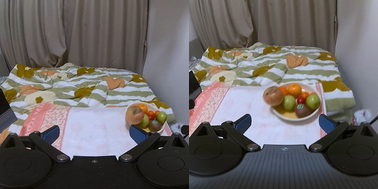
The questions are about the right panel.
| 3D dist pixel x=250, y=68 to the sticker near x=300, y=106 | 76.0 cm |
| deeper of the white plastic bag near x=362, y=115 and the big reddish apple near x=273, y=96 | The white plastic bag |
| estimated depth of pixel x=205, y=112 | 42.7 cm |
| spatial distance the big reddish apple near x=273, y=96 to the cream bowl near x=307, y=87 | 18.6 cm |
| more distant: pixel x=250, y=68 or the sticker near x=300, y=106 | Pixel x=250, y=68 |
